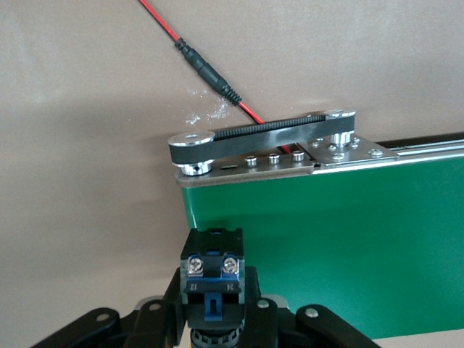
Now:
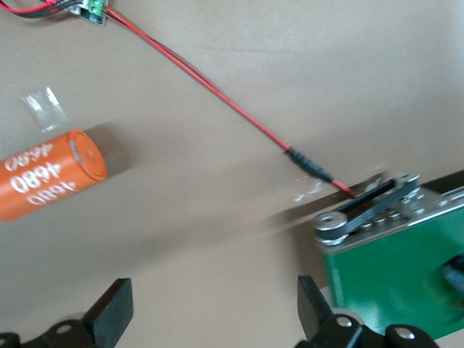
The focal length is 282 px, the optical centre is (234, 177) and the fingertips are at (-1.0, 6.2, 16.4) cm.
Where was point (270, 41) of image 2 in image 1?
out of view
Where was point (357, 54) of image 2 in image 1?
out of view
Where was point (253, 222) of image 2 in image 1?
[125, 141]
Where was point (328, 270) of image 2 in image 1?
[188, 215]
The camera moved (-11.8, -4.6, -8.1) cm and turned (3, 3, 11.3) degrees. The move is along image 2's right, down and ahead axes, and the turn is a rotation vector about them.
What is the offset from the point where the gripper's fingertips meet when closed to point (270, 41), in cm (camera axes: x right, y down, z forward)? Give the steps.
Same point in image 1: out of view, so can't triangulate
Depth ≈ 24.7 cm
Right of the camera = (x − centre x) × depth / focal length = (270 − 234) × 24.7 / 282 = 3.2 cm
Down from the camera = (y − centre y) × depth / focal length = (41 − 177) × 24.7 / 282 = -11.9 cm
Offset = (right, down, depth) − fingertips = (3.2, -11.9, 24.7) − (-1.0, 6.2, 16.4) = (4.2, -18.1, 8.3) cm
Is that point where the fingertips would close? no
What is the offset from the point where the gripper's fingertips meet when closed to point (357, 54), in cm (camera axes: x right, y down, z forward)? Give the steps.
Same point in image 1: out of view, so can't triangulate
Depth ≈ 26.6 cm
Right of the camera ≈ 11.8 cm
Down from the camera ≈ -11.8 cm
Offset = (right, down, depth) − fingertips = (11.8, -11.8, 26.6) − (-1.0, 6.2, 16.4) = (12.8, -18.0, 10.2) cm
Is that point where the fingertips would close? no
